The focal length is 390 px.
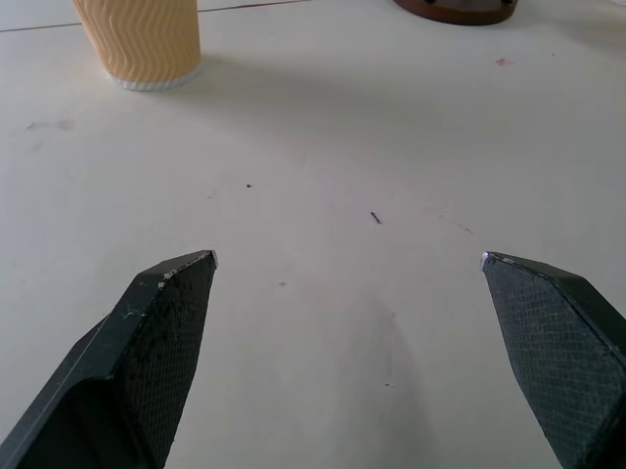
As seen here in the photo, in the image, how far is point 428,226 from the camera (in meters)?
0.147

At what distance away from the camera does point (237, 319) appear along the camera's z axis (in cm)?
11.4

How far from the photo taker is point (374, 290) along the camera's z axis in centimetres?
12.8

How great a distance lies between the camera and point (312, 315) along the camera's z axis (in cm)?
12.1

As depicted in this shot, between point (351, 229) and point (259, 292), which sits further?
point (351, 229)

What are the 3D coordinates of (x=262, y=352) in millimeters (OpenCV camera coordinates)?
(-14, 32, 108)

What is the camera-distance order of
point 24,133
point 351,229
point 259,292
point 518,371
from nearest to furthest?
1. point 518,371
2. point 259,292
3. point 351,229
4. point 24,133

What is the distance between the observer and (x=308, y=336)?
0.115m

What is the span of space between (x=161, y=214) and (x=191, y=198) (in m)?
0.013

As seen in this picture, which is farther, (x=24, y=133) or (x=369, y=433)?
(x=24, y=133)

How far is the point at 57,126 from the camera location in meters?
0.176

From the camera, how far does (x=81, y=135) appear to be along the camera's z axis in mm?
173

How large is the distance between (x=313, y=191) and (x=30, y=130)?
0.134 metres

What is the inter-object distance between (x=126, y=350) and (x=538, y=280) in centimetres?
7.6

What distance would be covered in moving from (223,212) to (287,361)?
2.54 inches

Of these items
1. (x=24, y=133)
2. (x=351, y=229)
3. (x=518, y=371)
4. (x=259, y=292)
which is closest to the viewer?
(x=518, y=371)

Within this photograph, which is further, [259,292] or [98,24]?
[98,24]

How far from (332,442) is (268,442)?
0.054 feet

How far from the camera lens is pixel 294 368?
10.8cm

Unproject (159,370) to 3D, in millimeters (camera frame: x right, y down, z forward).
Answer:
(-27, 23, 67)

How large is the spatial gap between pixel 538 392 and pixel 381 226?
0.265 ft

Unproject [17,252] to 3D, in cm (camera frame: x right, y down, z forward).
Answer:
(-10.1, 0.5, 13.1)

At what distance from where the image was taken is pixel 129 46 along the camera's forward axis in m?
0.186
